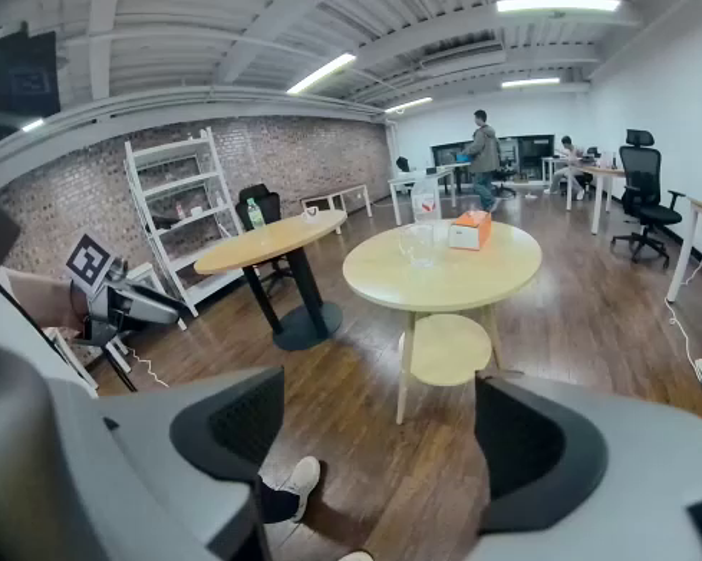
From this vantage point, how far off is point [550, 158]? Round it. 10 feet
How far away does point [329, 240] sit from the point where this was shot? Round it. 12 feet
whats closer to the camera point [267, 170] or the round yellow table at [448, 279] The round yellow table at [448, 279]
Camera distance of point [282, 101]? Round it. 10 feet
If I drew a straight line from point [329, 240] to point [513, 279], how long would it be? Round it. 11 feet
